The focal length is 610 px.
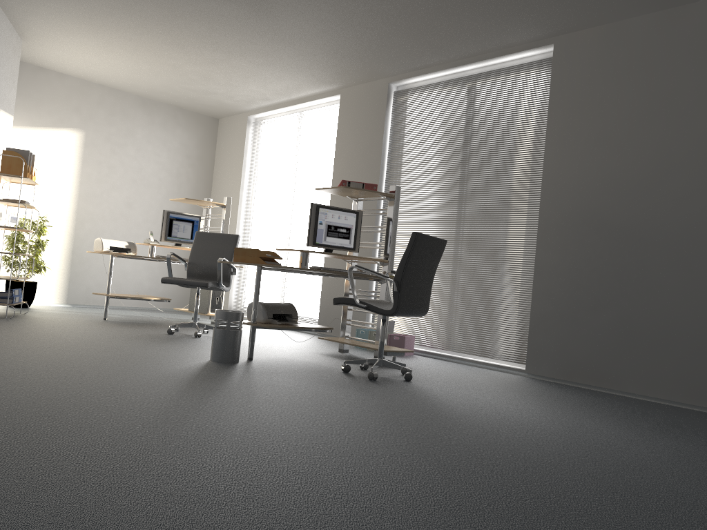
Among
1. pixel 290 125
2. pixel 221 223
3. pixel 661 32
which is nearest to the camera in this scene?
pixel 661 32

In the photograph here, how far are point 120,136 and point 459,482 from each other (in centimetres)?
766

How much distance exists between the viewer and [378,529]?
1639 millimetres

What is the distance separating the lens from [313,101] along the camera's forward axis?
7.85 m

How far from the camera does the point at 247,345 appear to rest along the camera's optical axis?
559cm

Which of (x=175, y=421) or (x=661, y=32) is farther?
(x=661, y=32)

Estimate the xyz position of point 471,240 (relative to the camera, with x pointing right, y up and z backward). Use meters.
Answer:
(1.14, 0.24, -5.93)

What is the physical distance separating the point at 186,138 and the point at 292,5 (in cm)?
430

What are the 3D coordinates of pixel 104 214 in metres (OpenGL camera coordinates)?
(-3.38, 0.68, -8.32)

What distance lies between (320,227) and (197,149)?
469 cm

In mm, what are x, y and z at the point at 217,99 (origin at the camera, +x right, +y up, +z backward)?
(-1872, 2270, -8406)

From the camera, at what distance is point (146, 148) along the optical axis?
28.5ft

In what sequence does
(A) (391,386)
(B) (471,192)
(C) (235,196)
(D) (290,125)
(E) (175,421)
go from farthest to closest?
(C) (235,196) → (D) (290,125) → (B) (471,192) → (A) (391,386) → (E) (175,421)

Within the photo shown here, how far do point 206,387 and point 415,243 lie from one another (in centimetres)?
168

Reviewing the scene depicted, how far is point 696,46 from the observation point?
454cm

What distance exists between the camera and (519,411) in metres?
3.58

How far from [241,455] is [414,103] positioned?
517cm

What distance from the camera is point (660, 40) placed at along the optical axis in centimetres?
473

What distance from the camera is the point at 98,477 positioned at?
1829 millimetres

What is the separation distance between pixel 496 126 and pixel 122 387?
164 inches

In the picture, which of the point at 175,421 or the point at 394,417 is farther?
the point at 394,417

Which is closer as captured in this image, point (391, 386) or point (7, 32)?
point (391, 386)

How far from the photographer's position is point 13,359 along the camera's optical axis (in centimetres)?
367
